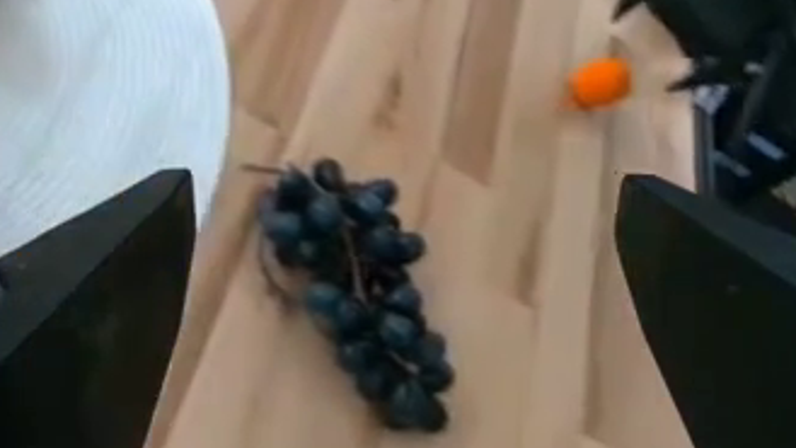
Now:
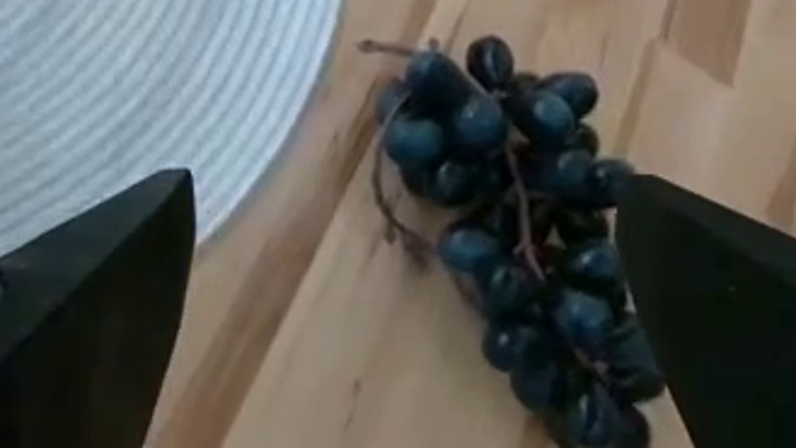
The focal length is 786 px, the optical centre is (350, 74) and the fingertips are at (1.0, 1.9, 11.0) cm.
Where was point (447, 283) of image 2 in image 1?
[308, 321]
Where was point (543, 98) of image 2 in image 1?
[364, 196]
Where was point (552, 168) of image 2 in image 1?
[371, 237]
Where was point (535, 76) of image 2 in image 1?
[359, 183]
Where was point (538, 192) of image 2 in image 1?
[363, 256]
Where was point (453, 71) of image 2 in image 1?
[305, 179]
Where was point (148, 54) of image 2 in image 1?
[103, 178]
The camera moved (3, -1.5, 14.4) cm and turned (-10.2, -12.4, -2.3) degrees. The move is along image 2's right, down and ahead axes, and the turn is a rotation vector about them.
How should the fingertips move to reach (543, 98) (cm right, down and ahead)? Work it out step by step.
Same point in image 1: (364, 196)
Lens distortion: small
Without the rotation = (364, 196) rotated by (10.2, 12.4, 2.3) degrees = (535, 60)
Disparity in y = 60 - 98 = -38 px
Pixels from centre = 60 - 74 = -14 px
Depth = (focal length * move down - pixels from centre * move ahead) / disparity = (786 * (-1.5) - (-14) * 14.4) / (-38) = (-1179 - (-201.6)) / (-38) = -977.4 / (-38) = 25.7 cm
Right of the camera = (x - centre x) * depth / focal length = (543 - 350) * 25.7 / 786 = 6.3 cm
Down from the camera = (y - centre y) * depth / focal length = (98 - 74) * 25.7 / 786 = 0.8 cm
Offset = (right, down, depth) - fingertips = (6.3, 0.8, 25.7) - (1.0, 1.9, 11.0) = (5.3, -1.1, 14.7) cm
Would closing now pinch that exact spot? no
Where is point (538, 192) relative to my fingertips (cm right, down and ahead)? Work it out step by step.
Same point in image 1: (363, 256)
Lens distortion: small
Without the rotation = (363, 256) rotated by (10.2, 12.4, 2.3) degrees = (530, 119)
Disparity in y = 119 - 192 = -73 px
Pixels from centre = 119 - 74 = 45 px
Depth = (focal length * move down - pixels from centre * move ahead) / disparity = (786 * (-1.5) - 45 * 14.4) / (-73) = (-1179 - 648) / (-73) = -1827 / (-73) = 25.0 cm
Right of the camera = (x - centre x) * depth / focal length = (538 - 350) * 25.0 / 786 = 6.0 cm
Down from the camera = (y - centre y) * depth / focal length = (192 - 74) * 25.0 / 786 = 3.8 cm
Offset = (right, down, depth) - fingertips = (6.0, 3.8, 25.0) - (1.0, 1.9, 11.0) = (5.0, 1.9, 14.0) cm
Would closing now pinch that exact spot? no
